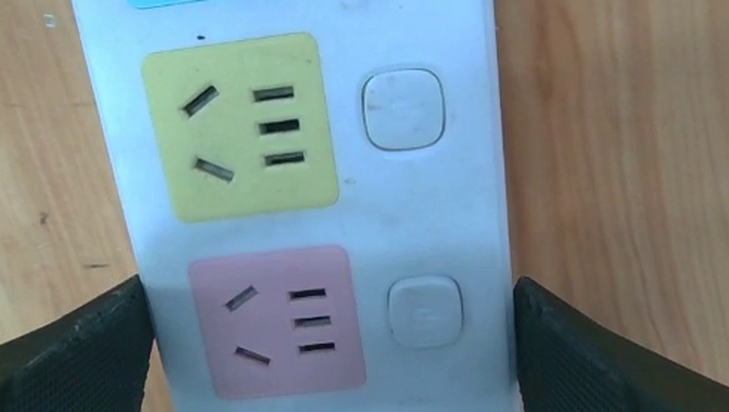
- depth of the spot at [569, 322] (inches): 4.5
- the spot at [438, 255] vs the spot at [30, 336] farther: spot at [438, 255]
- distance from camera to the spot at [406, 106] (inches): 4.8
- larger camera distance the spot at [209, 186] or the spot at [48, 377]: spot at [209, 186]
- the spot at [438, 385] depth (from camera) (inches): 5.4
